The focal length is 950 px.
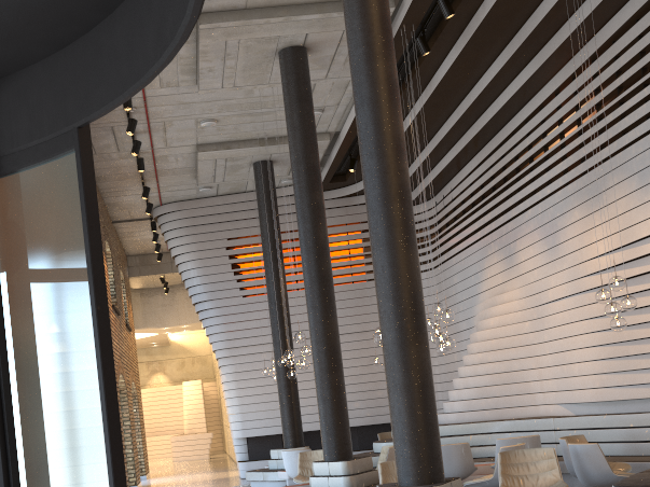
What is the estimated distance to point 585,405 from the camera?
13.0 m

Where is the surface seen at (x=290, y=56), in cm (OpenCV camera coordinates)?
(-46, -235, 1255)

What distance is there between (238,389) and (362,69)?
1346 cm

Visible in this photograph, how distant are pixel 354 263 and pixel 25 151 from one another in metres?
17.1

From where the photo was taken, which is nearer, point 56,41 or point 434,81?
point 56,41

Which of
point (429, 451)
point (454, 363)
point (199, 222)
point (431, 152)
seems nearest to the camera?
point (429, 451)

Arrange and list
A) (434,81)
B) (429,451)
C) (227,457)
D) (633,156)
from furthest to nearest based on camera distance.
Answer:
(227,457), (434,81), (633,156), (429,451)

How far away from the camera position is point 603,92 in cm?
1196

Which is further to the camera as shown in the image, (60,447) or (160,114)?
(160,114)

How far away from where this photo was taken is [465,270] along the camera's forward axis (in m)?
17.6

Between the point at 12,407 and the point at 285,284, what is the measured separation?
46.6 feet

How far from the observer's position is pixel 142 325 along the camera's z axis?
3249 cm

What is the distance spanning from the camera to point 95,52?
124 inches

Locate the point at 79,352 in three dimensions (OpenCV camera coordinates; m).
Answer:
(-0.85, 0.37, 3.22)

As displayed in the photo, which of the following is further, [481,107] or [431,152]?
[431,152]

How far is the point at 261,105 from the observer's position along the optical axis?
15.1 metres

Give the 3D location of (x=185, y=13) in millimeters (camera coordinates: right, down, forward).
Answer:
(-360, -586, 2519)

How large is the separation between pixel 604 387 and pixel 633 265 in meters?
2.61

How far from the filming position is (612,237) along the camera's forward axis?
11724mm

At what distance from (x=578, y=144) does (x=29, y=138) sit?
1016cm

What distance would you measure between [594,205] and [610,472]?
12.5 feet

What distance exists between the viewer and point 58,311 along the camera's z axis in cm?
329

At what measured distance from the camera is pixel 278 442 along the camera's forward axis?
20720 mm
